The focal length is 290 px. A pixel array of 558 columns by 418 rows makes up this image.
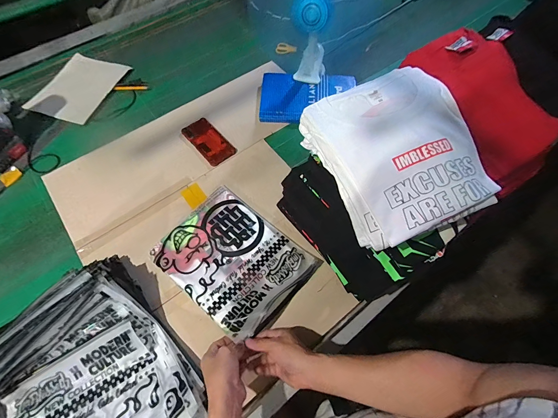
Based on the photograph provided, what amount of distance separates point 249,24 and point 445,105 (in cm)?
86.5

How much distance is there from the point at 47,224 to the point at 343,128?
0.73 m

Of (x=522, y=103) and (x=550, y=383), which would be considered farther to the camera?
(x=522, y=103)

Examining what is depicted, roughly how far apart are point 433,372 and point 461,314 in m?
1.46

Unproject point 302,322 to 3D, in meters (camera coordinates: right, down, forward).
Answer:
(0.050, 0.240, 0.613)

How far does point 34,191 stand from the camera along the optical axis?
74.8 centimetres

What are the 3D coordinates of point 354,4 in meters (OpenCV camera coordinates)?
(0.286, -0.778, 1.108)

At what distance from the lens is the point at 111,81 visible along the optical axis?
3.013 ft

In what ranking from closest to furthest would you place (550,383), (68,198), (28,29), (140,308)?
(550,383), (140,308), (68,198), (28,29)

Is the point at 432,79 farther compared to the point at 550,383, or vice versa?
the point at 432,79

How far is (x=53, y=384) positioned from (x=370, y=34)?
1.17 meters

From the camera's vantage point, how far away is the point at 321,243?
611 millimetres

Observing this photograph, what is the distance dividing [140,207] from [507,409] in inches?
29.64

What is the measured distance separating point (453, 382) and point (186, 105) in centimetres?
87.9

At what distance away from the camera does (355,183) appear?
0.45m

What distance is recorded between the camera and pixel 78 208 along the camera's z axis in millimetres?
730

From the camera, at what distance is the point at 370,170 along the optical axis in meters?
0.45

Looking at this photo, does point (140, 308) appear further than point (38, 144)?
No

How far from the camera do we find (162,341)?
21.95 inches

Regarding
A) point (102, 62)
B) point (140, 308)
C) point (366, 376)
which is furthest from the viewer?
point (102, 62)

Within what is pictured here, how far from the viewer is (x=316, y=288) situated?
2.081 feet

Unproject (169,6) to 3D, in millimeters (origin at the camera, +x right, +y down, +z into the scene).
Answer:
(-424, -787, 1133)

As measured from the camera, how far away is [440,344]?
4.960ft
